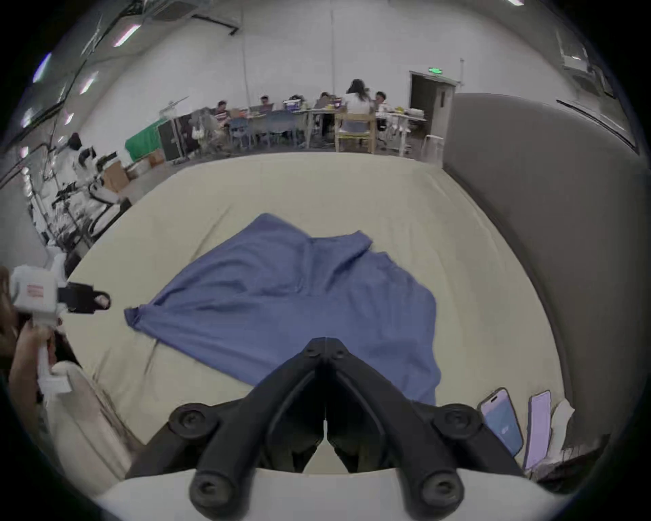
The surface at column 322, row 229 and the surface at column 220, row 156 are 4.144 m apart.
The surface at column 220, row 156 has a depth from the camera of 3.304 m.
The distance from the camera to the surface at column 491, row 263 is 0.402 m.
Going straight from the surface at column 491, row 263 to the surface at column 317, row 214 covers 0.524 m.
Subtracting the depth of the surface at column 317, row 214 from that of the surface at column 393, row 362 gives -0.289 m.
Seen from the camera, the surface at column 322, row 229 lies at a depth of 0.499 m.
